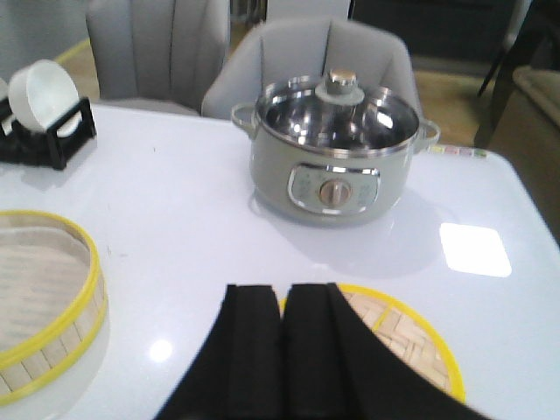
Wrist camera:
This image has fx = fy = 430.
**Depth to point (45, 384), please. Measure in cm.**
42.0 centimeters

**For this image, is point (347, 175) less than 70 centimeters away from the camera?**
yes

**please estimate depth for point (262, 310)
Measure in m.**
0.101 meters

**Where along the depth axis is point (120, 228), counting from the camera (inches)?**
23.7 inches

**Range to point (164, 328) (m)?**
0.484 meters

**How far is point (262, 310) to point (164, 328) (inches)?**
16.5 inches

